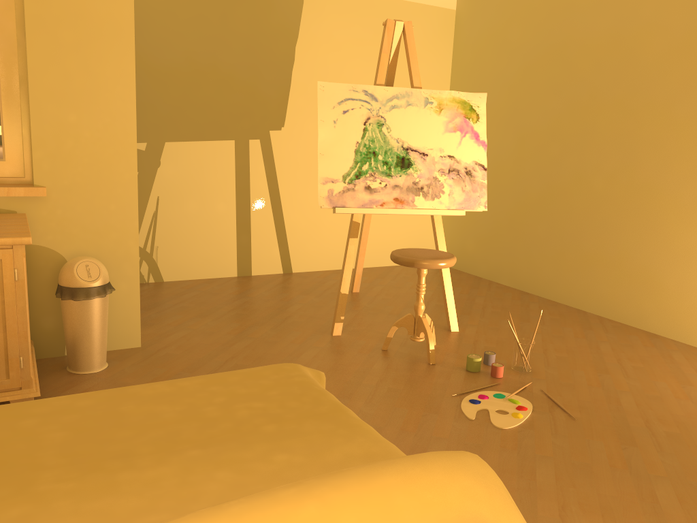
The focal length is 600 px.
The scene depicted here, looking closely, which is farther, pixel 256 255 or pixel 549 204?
pixel 256 255

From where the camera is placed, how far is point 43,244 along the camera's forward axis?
286 centimetres

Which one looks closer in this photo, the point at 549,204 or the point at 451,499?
the point at 451,499

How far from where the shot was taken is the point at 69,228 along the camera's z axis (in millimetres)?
2899

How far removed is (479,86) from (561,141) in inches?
41.5

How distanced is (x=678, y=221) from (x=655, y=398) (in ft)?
4.43

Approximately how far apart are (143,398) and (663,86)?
3.58 m

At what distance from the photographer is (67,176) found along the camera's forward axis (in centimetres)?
285

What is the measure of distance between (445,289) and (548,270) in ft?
4.31

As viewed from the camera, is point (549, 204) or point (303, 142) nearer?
point (549, 204)

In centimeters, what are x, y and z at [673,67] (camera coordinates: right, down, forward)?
(197, -118, 366)

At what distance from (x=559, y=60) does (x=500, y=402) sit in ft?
9.31

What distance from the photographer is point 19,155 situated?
2849mm

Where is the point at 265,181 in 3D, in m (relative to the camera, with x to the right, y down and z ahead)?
(-0.67, -0.64, 4.82)

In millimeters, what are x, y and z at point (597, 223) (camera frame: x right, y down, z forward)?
(1731, -263, 4201)

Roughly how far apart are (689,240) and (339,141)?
2188 mm

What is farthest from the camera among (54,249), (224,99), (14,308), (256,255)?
(256,255)

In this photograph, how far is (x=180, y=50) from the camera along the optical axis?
4315mm

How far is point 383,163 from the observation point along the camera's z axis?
352 centimetres

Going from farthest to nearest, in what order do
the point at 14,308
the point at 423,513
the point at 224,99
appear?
the point at 224,99 > the point at 14,308 > the point at 423,513

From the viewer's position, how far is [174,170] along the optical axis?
446 cm

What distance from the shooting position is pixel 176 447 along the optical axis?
136 centimetres

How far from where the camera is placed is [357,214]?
139 inches
